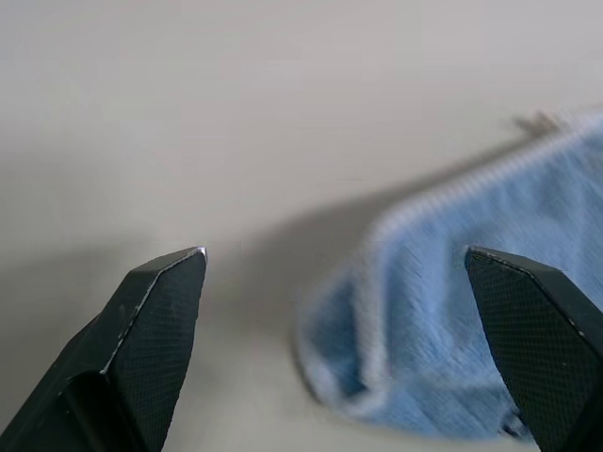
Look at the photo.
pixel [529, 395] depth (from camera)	0.072 meters
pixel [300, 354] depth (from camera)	0.132 meters
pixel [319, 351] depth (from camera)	0.134 meters
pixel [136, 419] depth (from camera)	0.062 meters
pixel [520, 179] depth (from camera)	0.190 meters
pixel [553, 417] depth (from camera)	0.066 meters
